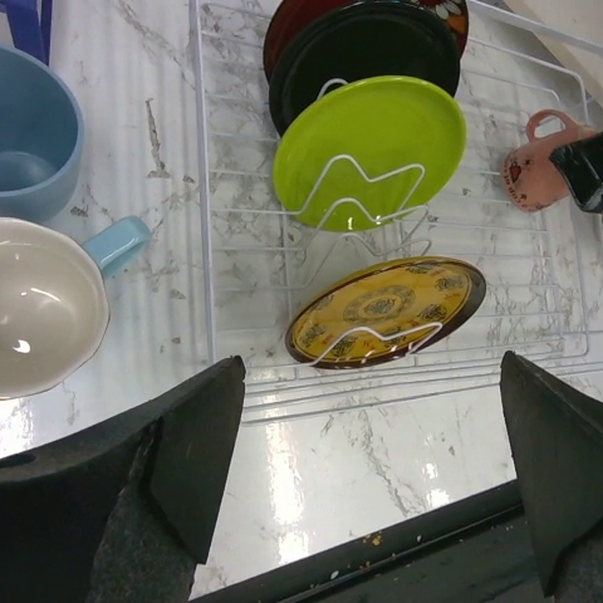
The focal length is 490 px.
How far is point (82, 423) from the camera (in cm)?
32.5
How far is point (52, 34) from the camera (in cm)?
34.4
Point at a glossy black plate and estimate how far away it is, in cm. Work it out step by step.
Position in the image: (369, 50)
Opposite edges: (272, 79), (453, 37)
Span in pixels = sqrt((453 - 272)**2 + (79 - 37)**2) = 186 px
True span ~ 13.4 cm
Depth = focal length * true span / span in pixels = 490 * 13.4 / 186 = 35.3 cm
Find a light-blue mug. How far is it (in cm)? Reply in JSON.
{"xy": [18, 132], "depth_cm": 30.2}
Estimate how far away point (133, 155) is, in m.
0.36
